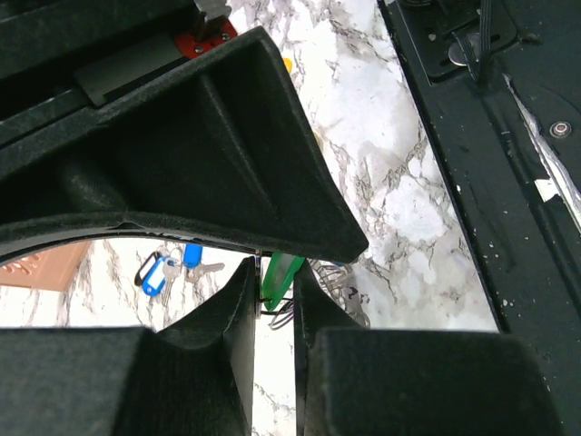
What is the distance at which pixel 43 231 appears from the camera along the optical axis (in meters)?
0.074

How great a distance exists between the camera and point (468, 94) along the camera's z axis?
11.21 inches

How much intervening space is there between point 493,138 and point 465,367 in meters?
0.282

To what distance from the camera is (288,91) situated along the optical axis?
0.347ft

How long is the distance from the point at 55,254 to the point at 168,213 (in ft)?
1.506

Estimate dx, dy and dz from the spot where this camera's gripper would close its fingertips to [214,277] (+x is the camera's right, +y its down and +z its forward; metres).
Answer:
(-0.074, 0.038, 0.216)

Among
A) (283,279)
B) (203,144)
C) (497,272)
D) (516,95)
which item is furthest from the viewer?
(516,95)

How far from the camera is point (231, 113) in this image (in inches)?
4.02

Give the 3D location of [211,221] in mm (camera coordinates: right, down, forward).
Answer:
(-24, 0, 104)

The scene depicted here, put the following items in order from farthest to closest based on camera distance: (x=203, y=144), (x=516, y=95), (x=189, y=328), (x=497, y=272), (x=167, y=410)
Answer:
(x=516, y=95) → (x=497, y=272) → (x=203, y=144) → (x=189, y=328) → (x=167, y=410)

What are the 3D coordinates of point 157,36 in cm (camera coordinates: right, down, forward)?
(-3.6, -4.9, 9.3)

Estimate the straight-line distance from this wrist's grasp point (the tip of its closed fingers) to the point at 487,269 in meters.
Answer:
0.173

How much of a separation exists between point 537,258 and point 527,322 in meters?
0.043

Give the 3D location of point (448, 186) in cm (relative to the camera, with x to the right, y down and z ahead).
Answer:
(11.9, -2.8, 27.4)

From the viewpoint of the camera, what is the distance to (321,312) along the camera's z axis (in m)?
0.089

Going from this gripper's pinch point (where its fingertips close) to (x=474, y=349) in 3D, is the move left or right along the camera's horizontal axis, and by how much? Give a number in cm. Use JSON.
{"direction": "right", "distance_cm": 2.3}

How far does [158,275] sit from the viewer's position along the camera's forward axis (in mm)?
398

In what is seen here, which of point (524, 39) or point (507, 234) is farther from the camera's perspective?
point (524, 39)

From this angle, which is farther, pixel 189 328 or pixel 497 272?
pixel 497 272

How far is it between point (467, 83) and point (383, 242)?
0.483ft

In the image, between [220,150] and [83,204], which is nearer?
[83,204]

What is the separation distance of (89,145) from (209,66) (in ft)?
0.117

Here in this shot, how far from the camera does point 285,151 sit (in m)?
0.116

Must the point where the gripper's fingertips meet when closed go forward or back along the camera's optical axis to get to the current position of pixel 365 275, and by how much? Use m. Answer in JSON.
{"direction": "forward", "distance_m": 0.138}

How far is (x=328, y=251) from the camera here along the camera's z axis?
0.123 metres

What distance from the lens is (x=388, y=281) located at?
0.277 meters

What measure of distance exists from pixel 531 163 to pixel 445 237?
0.078m
